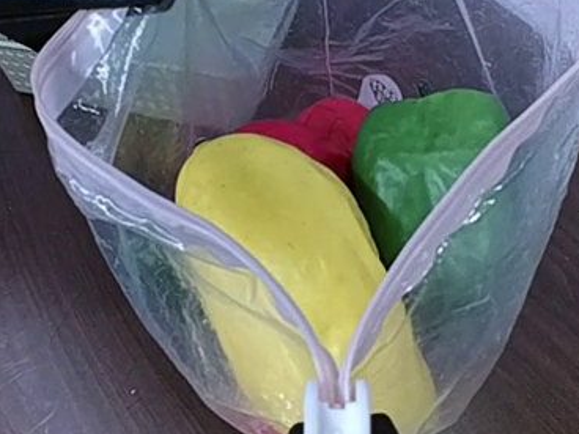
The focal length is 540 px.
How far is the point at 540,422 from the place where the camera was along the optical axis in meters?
0.338

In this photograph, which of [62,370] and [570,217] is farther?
[570,217]

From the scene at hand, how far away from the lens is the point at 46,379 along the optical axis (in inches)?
14.49

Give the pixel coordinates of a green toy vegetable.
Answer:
(428, 150)

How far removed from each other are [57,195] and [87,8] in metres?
0.350

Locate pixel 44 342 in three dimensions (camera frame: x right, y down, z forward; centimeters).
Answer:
(-19.1, 10.1, 38.3)

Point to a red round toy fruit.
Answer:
[318,128]

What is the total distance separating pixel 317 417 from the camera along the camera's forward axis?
0.082 meters

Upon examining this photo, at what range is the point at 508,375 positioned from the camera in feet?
1.173

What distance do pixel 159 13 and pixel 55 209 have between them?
1.146ft

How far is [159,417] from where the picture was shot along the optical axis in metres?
0.356

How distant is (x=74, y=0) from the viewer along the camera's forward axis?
0.131 m

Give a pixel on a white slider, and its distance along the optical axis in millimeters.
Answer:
(337, 431), 81 millimeters

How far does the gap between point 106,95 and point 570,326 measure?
0.374 m

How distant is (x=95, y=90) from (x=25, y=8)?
35mm

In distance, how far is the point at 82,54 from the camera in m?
0.138

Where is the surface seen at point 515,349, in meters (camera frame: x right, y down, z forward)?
(0.166, 0.103, 0.367)

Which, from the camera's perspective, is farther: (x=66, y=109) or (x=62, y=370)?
(x=62, y=370)

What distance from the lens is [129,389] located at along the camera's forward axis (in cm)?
36.6
